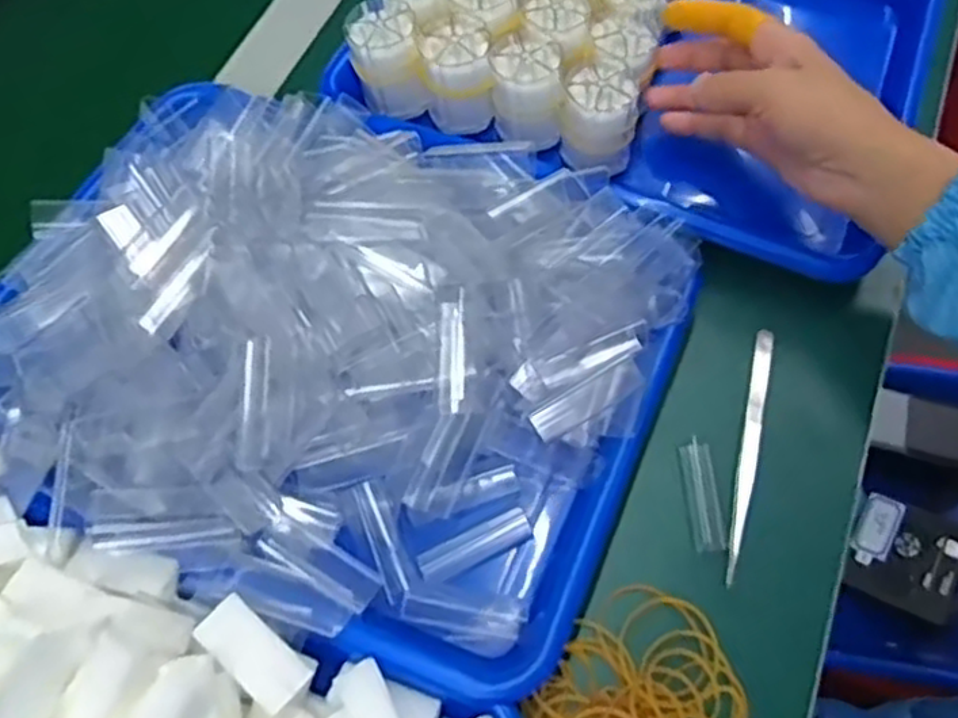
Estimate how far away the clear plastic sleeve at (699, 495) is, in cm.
42.3
